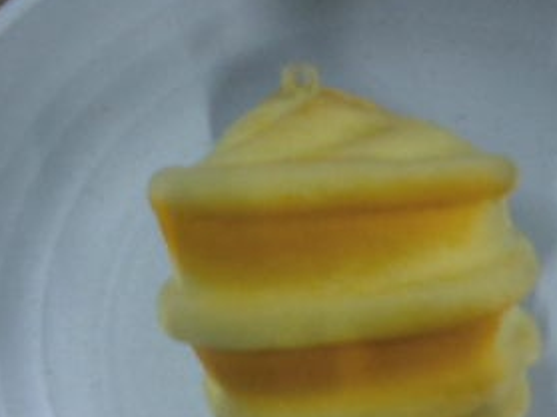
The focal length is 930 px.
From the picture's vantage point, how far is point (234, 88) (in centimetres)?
16.9

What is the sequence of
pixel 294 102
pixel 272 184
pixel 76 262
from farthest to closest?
pixel 76 262
pixel 294 102
pixel 272 184

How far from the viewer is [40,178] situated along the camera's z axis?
171mm

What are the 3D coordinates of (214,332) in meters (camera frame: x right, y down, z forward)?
(-0.009, 0.018, 0.135)

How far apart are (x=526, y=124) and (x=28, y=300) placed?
10.1 centimetres

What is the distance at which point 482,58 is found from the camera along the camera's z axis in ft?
0.531

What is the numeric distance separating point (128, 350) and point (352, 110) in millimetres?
77

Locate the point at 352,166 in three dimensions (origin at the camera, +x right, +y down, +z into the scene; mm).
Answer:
(11, -6, 132)

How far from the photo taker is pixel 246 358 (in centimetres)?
13.5

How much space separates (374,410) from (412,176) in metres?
0.034

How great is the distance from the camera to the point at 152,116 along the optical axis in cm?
17.0

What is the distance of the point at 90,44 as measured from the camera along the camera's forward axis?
0.154 metres

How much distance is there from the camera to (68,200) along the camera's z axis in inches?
6.96

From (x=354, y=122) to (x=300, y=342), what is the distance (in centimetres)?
3.5

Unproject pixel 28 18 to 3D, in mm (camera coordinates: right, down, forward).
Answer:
(-39, -30, 145)

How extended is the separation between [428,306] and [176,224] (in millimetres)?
38

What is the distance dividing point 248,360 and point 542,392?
78 mm

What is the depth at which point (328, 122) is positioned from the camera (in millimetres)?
143

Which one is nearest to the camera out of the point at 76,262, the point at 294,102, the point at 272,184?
the point at 272,184

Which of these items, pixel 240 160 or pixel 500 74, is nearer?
pixel 240 160

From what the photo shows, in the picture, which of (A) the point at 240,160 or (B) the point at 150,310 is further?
(B) the point at 150,310

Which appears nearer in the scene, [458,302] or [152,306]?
[458,302]

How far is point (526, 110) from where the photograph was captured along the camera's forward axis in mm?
165
